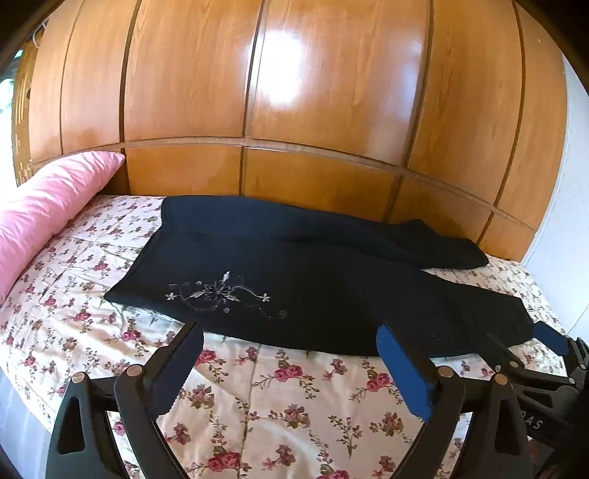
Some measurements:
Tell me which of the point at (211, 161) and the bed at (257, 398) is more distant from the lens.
Given the point at (211, 161) and the bed at (257, 398), the farther one from the lens is the point at (211, 161).
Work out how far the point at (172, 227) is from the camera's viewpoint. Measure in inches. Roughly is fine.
The point at (172, 227) has a depth from the camera of 14 inches.
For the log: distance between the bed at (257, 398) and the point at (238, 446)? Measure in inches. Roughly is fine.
The distance separating the bed at (257, 398) and the point at (238, 446) is roughly 2 inches.
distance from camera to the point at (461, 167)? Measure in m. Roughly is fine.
From where the picture was taken, the point at (461, 167) is about 0.44 meters away.
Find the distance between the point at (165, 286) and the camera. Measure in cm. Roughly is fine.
Looking through the camera, the point at (165, 286) is about 26 centimeters away.
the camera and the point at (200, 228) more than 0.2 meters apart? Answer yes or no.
Yes.
